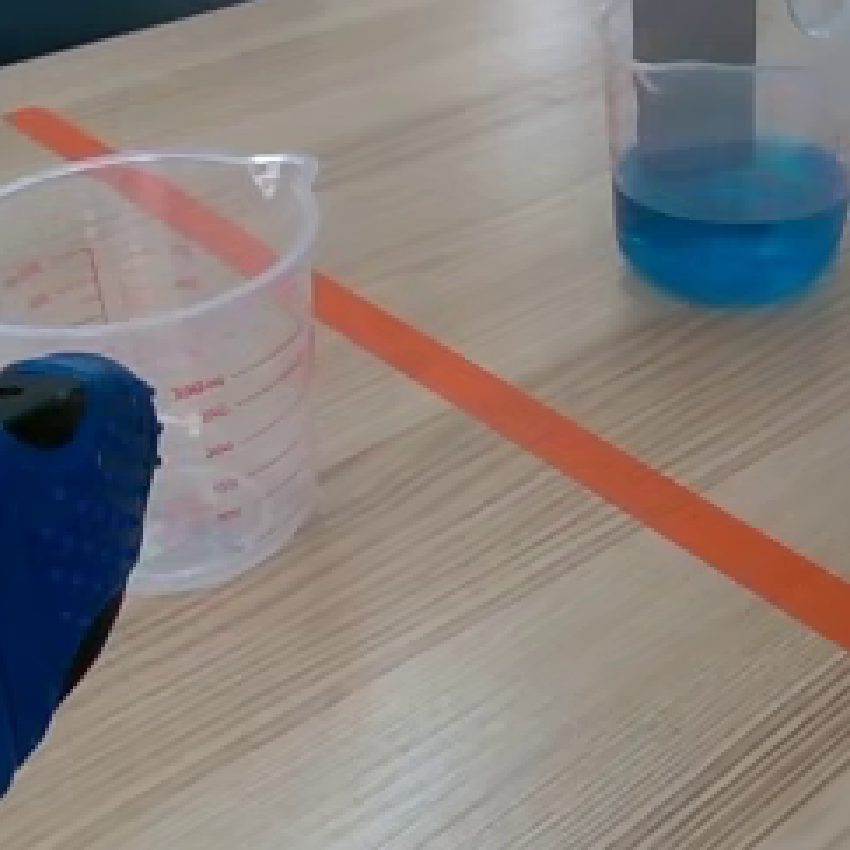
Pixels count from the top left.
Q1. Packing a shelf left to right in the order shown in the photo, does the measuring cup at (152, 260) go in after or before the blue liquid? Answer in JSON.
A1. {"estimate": "before"}

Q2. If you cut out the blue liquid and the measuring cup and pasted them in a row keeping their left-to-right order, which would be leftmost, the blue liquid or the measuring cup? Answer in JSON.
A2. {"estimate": "the measuring cup"}

